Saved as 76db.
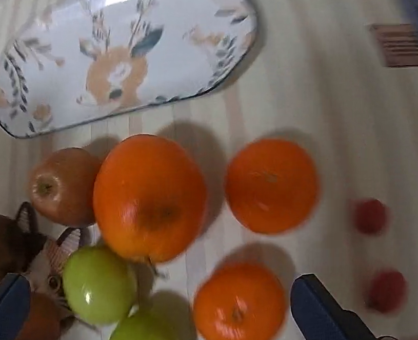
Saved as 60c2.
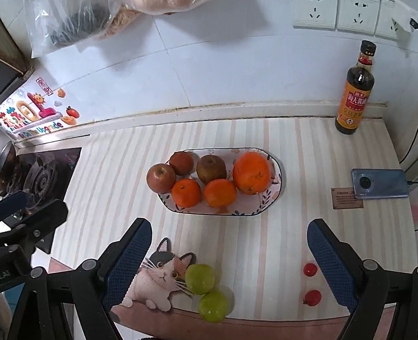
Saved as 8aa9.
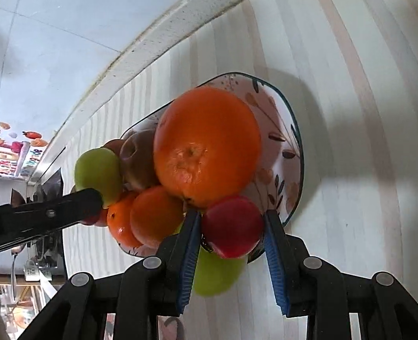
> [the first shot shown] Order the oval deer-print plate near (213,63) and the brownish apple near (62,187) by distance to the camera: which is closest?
The brownish apple, it seems.
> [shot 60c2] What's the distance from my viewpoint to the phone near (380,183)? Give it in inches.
Roughly 14.2 inches from the viewpoint.
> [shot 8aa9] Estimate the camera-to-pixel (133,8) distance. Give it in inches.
I'd estimate 9.8 inches.
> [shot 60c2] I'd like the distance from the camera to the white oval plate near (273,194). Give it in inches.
Approximately 16.2 inches.
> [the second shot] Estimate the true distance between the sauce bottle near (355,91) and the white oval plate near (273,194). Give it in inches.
The distance is about 11.1 inches.
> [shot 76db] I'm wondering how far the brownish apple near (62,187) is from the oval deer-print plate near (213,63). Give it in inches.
Estimated: 6.2 inches.
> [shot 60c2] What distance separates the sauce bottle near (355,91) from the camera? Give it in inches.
13.2 inches from the camera.
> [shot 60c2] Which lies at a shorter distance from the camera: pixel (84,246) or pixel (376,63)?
I'd say pixel (376,63).
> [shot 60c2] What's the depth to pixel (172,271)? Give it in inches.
Roughly 16.0 inches from the viewpoint.
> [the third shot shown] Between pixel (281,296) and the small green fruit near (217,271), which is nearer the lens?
Looks like pixel (281,296).
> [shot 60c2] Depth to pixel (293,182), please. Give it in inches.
Approximately 17.0 inches.
